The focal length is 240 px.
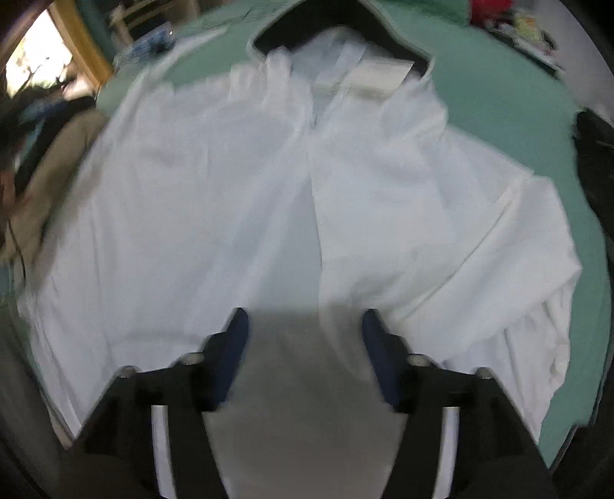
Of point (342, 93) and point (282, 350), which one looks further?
point (342, 93)

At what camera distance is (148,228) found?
0.15 m

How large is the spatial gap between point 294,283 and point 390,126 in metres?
0.14

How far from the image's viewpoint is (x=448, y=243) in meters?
0.12

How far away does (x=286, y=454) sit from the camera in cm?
10.5

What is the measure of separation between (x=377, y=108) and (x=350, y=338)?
7.02 inches

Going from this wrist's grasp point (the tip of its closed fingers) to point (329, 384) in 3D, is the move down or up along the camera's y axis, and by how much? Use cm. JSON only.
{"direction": "down", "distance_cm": 3.7}

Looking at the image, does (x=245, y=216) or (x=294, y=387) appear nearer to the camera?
(x=294, y=387)

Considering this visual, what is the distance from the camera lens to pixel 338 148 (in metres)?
0.15

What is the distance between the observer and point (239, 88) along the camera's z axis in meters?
0.20

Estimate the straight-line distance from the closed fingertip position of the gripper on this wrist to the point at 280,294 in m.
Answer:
0.02

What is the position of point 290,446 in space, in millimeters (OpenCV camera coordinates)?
(-10, 116, 107)

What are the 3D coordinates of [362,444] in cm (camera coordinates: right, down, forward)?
(3.3, 11.3, 10.3)

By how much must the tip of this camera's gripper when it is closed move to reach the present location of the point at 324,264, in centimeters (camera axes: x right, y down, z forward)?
(0.9, -3.1, 0.6)

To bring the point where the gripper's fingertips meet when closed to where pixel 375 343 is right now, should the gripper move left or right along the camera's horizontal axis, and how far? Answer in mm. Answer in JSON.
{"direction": "right", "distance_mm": 29}

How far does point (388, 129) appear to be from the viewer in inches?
6.16

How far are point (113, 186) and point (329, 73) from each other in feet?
0.86

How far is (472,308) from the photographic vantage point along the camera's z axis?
0.11 metres

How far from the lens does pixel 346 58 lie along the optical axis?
0.726 feet

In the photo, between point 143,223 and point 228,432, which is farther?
point 143,223

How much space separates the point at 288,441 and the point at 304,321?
0.257ft

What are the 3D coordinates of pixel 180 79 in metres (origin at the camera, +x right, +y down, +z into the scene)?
(-0.203, -0.280, 0.258)

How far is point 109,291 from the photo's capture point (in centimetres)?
13.6

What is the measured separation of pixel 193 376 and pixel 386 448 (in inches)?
4.71

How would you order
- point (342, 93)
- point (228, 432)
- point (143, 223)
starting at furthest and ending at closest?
point (342, 93) > point (143, 223) > point (228, 432)

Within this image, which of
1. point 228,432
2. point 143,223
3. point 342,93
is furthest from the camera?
point 342,93

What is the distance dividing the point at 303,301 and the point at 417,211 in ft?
0.29
